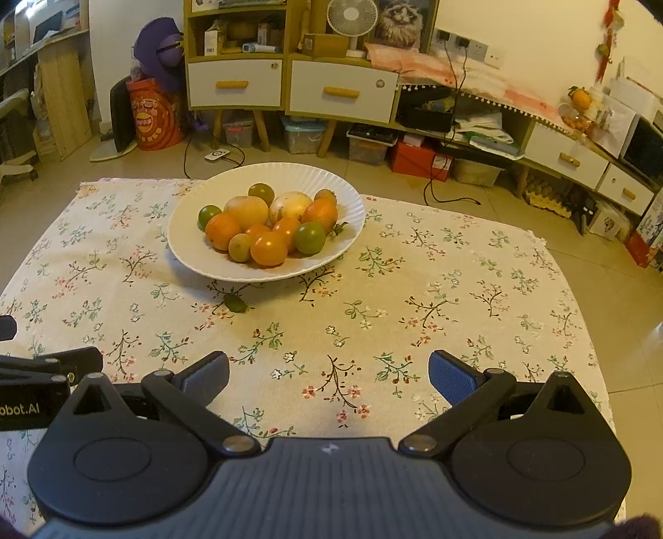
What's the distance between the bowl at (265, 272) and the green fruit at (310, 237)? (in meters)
0.050

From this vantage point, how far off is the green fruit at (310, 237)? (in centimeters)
27.4

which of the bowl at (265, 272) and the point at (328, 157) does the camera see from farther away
point at (328, 157)

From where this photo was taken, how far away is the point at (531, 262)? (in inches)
14.6

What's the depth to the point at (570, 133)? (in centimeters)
82.8

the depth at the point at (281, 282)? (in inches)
11.7

